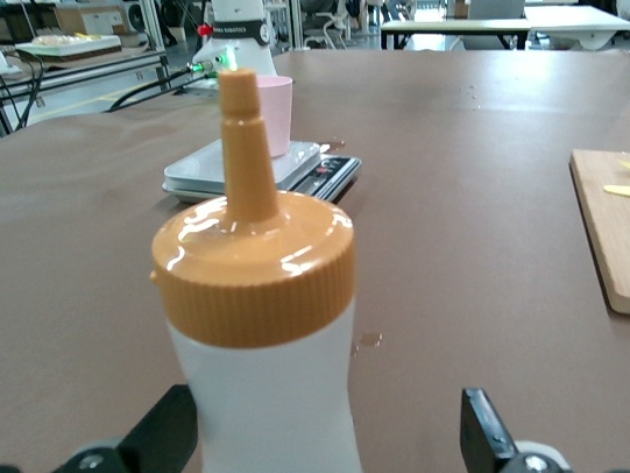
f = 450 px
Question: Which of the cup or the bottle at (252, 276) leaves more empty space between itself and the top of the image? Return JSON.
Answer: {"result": "the bottle"}

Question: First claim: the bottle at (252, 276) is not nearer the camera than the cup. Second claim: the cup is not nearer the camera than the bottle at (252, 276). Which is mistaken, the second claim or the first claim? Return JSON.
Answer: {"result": "the first claim"}

